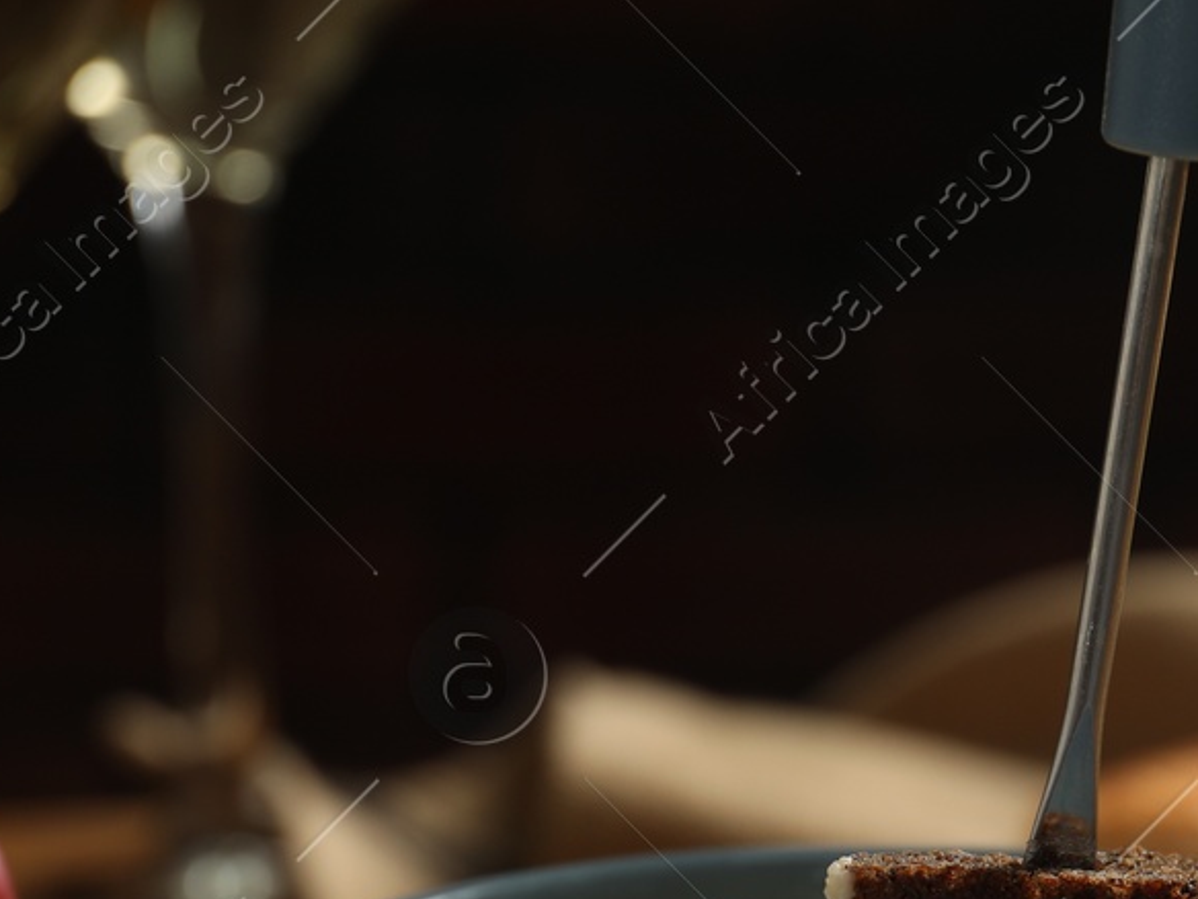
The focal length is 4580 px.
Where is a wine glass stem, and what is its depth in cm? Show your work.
Position in the image: (214, 452)
Endpoints: (208, 196), (220, 735)
Size in the image = sqrt((220 - 208)^2 + (735 - 196)^2) = 539 px
True size: about 6.5 cm
Depth = focal length * true size / size in the image = 4580 * 6.5 / 539 = 55.2 cm
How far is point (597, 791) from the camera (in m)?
0.563
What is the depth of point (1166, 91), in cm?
31.8
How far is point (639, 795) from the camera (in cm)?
56.2
